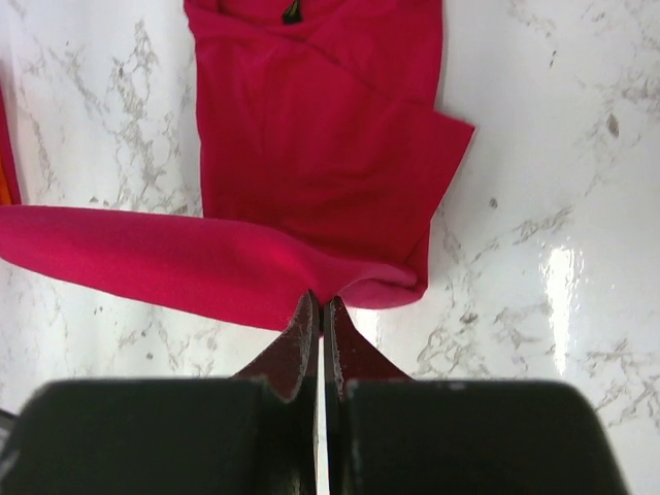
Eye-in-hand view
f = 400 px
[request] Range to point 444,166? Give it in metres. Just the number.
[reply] 0.28
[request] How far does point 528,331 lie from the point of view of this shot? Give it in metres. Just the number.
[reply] 0.27
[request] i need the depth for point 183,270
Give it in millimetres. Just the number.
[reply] 167
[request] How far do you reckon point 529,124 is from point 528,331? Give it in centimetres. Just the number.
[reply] 14
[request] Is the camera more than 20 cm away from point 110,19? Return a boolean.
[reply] true
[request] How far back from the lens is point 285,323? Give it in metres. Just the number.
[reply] 0.16
